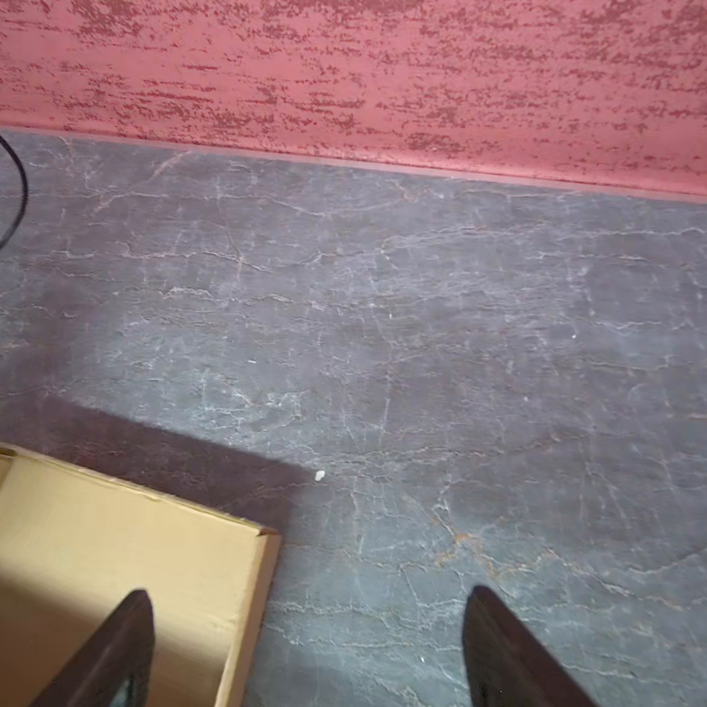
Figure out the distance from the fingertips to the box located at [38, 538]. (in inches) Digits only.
10.8
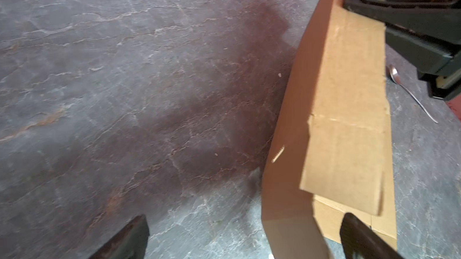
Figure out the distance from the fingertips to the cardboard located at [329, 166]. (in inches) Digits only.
2.0
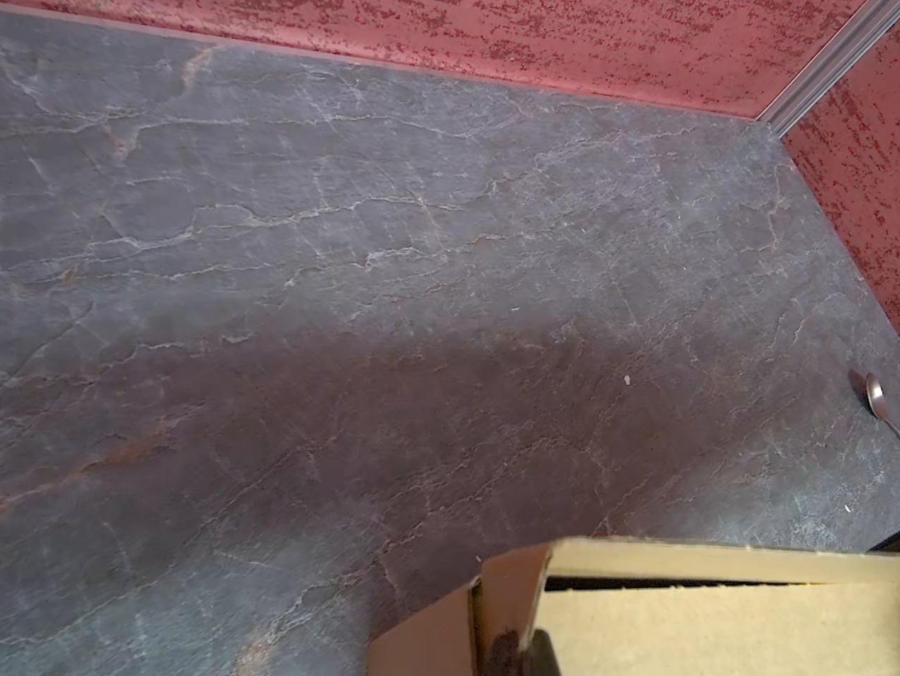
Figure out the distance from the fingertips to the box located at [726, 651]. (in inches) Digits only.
2.9
